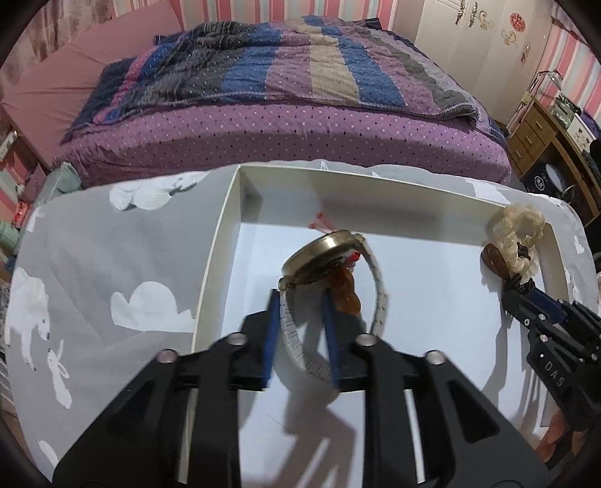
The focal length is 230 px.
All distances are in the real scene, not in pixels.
- How far is the spot at pixel (120, 156) to the spot at pixel (112, 161)? Tell me briefly.
- 5.8 centimeters
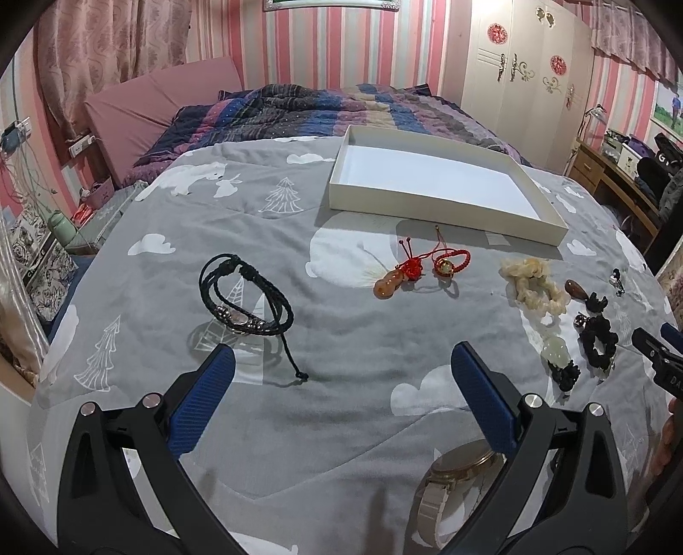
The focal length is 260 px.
- How far is the spot at pixel (256, 189) to the spot at pixel (219, 255)? Tell me briefly.
- 12.9 centimeters
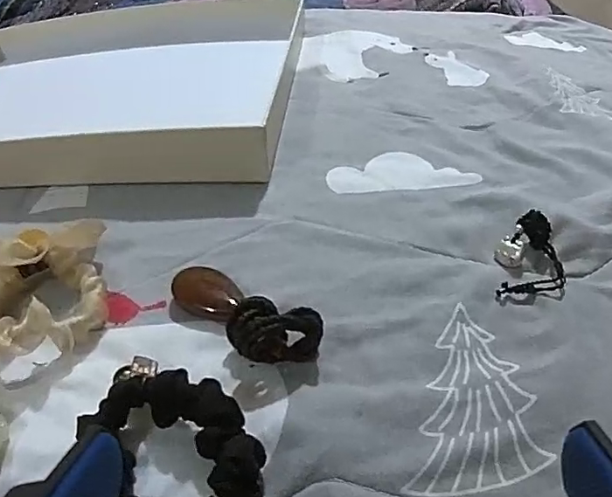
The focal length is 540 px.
- How far is the spot at pixel (525, 432) to the spot at pixel (254, 409)? Tell me briefly.
- 9.6 centimeters
